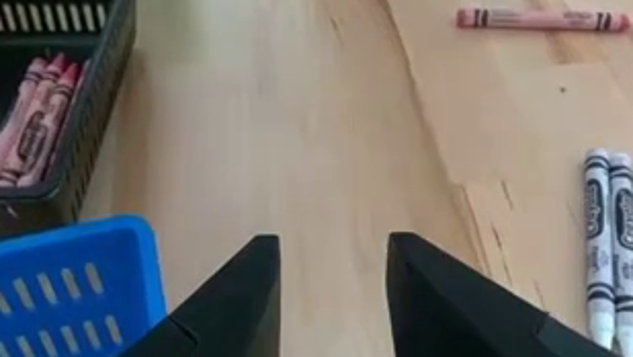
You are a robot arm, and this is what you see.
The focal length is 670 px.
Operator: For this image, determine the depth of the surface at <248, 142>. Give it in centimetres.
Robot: Estimated at 28.9 centimetres.
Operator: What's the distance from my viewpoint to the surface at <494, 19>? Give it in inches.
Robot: 13.4 inches or so.
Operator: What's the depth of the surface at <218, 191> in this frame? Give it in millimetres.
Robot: Its depth is about 271 millimetres.
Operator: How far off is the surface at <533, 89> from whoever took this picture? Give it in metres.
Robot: Close to 0.311 metres.
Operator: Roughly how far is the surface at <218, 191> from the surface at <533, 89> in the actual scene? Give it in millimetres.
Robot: Estimated: 153 millimetres.
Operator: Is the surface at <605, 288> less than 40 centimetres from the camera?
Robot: yes
